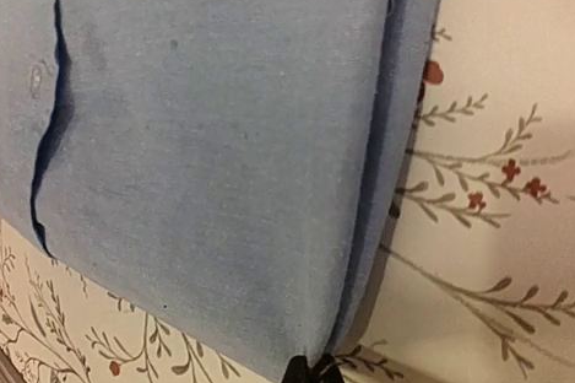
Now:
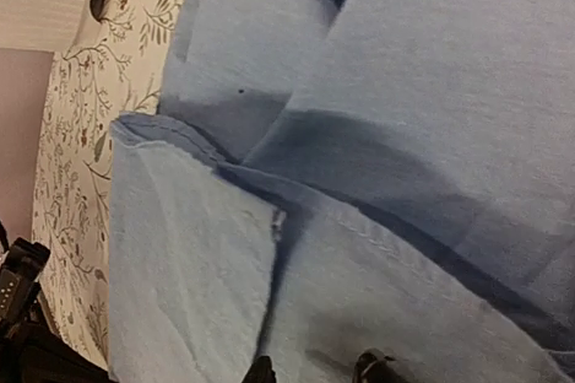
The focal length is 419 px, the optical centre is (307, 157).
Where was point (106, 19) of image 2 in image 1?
out of view
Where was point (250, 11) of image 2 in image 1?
out of view
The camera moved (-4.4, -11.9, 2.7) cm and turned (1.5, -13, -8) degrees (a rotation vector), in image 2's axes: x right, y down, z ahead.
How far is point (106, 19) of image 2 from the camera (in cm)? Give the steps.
Match in image 1: out of view, so can't triangulate
Depth ≈ 33.1 cm
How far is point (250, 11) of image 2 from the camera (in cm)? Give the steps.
Match in image 1: out of view, so can't triangulate
Depth ≈ 14.7 cm
